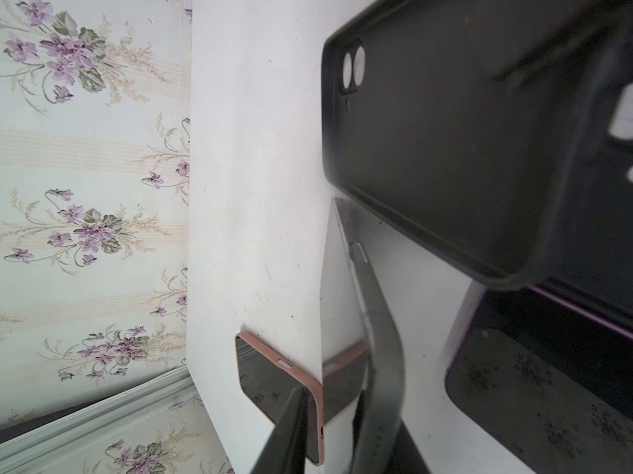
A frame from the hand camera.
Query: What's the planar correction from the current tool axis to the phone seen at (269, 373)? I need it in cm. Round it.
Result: Left by 7 cm and down by 15 cm
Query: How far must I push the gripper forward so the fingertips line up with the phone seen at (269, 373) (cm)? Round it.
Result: 13 cm
